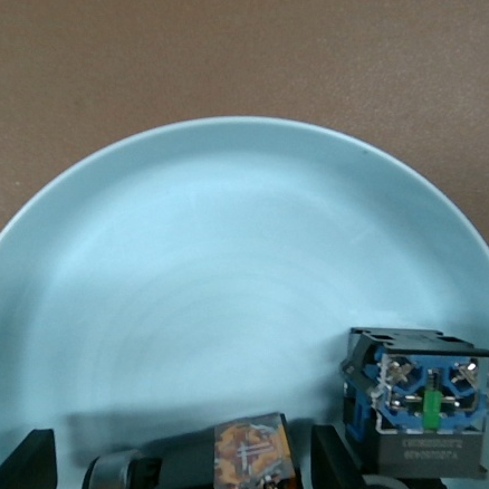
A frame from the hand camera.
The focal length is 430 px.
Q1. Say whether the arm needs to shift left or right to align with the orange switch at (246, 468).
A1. Right.

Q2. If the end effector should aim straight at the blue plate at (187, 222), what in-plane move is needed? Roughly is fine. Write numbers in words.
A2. Two millimetres to the right / eighty millimetres up.

